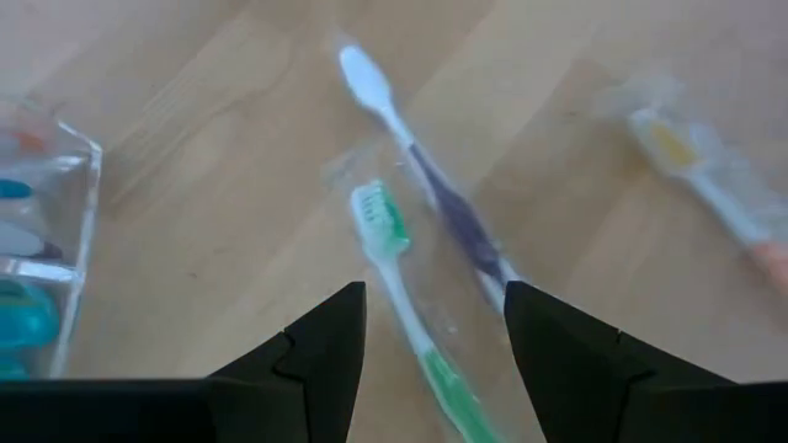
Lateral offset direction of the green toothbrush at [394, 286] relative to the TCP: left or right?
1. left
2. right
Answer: 1. left
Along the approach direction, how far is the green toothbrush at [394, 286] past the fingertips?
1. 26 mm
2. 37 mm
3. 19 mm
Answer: 2. 37 mm
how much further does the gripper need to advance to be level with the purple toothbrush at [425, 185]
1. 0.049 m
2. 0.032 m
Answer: 1. 0.049 m
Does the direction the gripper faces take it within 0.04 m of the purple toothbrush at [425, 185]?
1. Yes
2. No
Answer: 1. Yes
